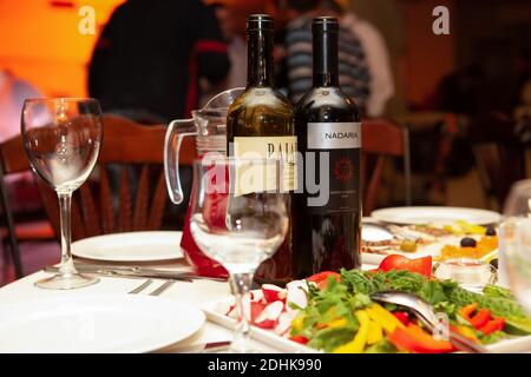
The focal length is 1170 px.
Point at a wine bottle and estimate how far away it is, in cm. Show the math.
Pixel: (264, 130)
Edge pixels: (255, 14), (281, 280)
Size in pixels = sqrt((281 - 255)^2 + (280 - 14)^2) = 267 px
True size ≈ 30.9 cm
Depth = focal length * true size / size in pixels = 1170 * 30.9 / 267 = 135.4 cm
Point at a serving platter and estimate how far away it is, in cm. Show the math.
Pixel: (434, 216)
Edge pixels: (371, 215), (500, 216)
Size in pixels = sqrt((500 - 371)^2 + (216 - 215)^2) = 129 px
True size ≈ 21.4 cm
Depth = focal length * true size / size in pixels = 1170 * 21.4 / 129 = 194.1 cm
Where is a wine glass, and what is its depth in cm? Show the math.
Pixel: (240, 222)
Edge pixels: (235, 158), (244, 351)
Size in pixels = sqrt((244 - 235)^2 + (351 - 158)^2) = 193 px
True size ≈ 18.1 cm
Depth = focal length * true size / size in pixels = 1170 * 18.1 / 193 = 109.7 cm
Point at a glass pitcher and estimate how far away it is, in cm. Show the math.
Pixel: (204, 144)
Edge pixels: (197, 271), (214, 97)
Size in pixels = sqrt((214 - 197)^2 + (271 - 97)^2) = 175 px
True size ≈ 21.4 cm
Depth = focal length * true size / size in pixels = 1170 * 21.4 / 175 = 143.1 cm
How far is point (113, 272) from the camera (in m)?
1.46
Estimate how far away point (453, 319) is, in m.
1.13
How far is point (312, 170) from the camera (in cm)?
132.9
